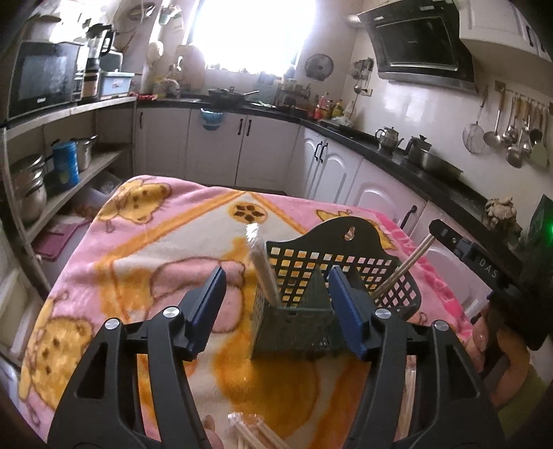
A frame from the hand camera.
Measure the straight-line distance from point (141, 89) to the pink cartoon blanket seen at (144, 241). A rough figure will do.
Looks like 1.7 m.
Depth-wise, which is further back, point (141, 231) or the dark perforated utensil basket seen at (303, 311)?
point (141, 231)
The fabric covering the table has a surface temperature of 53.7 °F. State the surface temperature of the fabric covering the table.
53.7 °F
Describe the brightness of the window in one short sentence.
The window is overexposed and looks almost pure white.
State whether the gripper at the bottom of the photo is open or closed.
Open
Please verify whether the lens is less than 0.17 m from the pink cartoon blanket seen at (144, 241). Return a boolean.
False
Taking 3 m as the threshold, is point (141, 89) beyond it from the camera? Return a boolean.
False
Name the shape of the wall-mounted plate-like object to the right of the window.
Round
